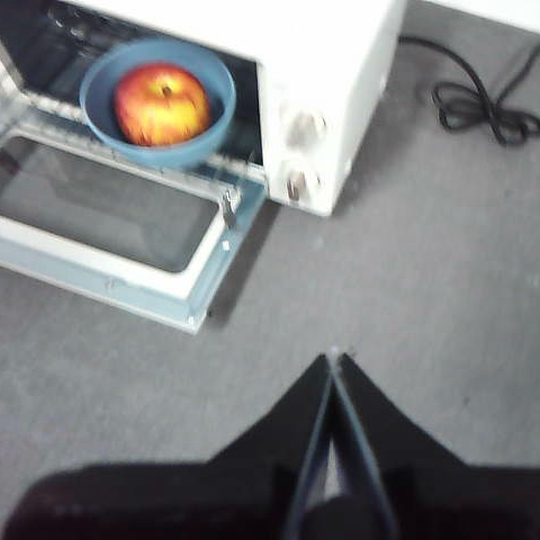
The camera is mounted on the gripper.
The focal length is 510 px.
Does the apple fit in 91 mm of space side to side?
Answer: Yes
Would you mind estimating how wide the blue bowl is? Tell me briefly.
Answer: The blue bowl measures 112 mm across.
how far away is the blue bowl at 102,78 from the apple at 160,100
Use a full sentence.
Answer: The direct distance between the apple at 160,100 and the blue bowl at 102,78 works out to 46 mm.
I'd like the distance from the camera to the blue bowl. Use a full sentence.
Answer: As far as I can tell, the blue bowl is 389 mm from the camera.
